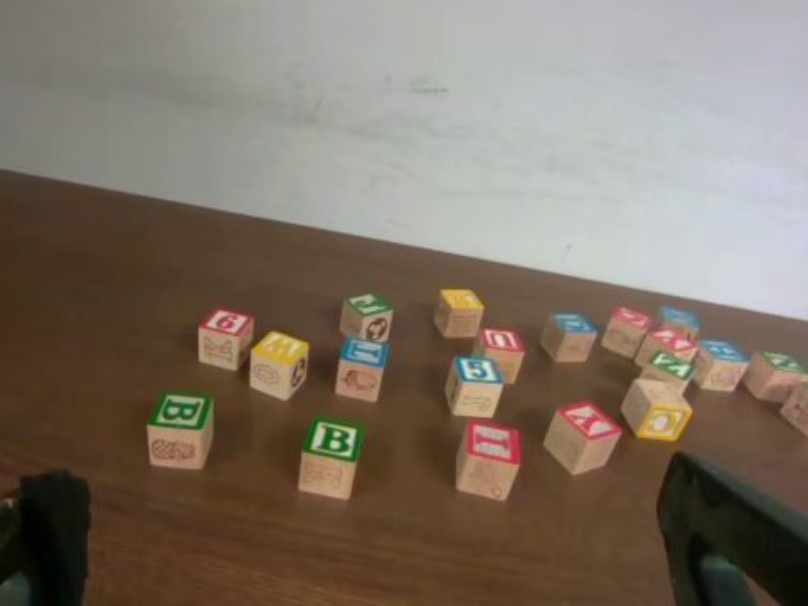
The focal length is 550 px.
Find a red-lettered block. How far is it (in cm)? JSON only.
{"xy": [224, 345], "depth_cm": 38.4}
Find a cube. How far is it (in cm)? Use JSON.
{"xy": [182, 414], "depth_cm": 30.4}
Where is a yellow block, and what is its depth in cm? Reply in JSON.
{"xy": [280, 347], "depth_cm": 37.3}
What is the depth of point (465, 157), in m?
0.57
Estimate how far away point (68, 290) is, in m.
0.45
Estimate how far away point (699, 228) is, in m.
0.57
